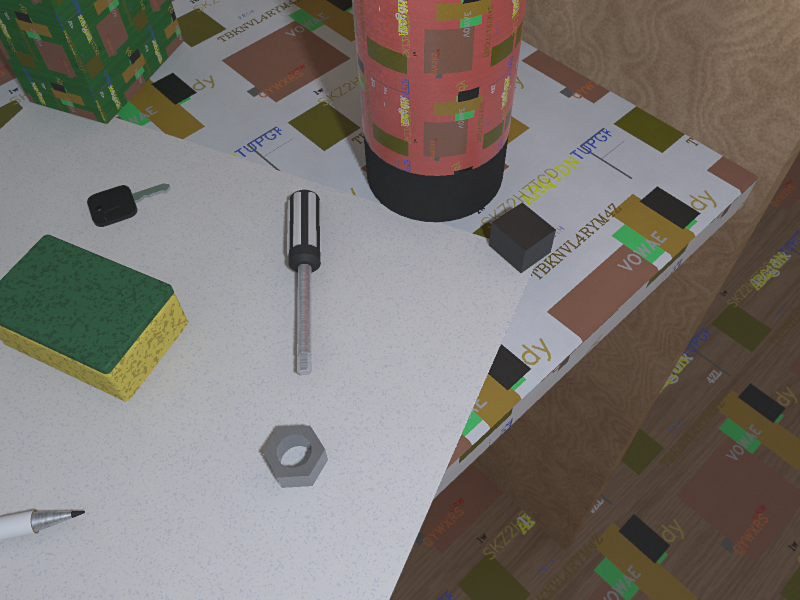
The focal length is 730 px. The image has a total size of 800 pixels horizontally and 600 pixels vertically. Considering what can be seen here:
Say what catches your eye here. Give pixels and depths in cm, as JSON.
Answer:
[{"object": "key", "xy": [119, 203], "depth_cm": 45.5}, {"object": "nut", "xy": [290, 441], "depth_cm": 35.6}]

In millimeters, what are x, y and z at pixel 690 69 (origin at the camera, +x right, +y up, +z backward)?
(181, 144, -452)

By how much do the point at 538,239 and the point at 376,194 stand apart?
10.8cm

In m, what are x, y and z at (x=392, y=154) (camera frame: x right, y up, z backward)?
(-0.004, 0.082, -0.409)

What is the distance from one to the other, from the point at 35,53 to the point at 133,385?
24.4cm

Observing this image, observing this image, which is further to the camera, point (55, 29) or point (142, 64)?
point (142, 64)

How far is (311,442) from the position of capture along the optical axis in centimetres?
34.8

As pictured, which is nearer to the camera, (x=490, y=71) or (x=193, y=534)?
(x=193, y=534)

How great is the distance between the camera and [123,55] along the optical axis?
495 mm

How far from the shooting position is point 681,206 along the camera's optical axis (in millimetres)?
448

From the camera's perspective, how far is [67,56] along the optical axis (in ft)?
1.505

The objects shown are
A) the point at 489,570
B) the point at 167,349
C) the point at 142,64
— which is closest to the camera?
the point at 167,349

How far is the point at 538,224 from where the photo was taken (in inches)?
16.23

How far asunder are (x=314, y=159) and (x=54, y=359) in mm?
202

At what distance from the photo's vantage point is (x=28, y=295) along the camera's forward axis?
0.375 m

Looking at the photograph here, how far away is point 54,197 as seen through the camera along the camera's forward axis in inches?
18.24

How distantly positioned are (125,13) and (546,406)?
2.023ft

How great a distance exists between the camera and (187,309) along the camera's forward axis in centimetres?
41.1
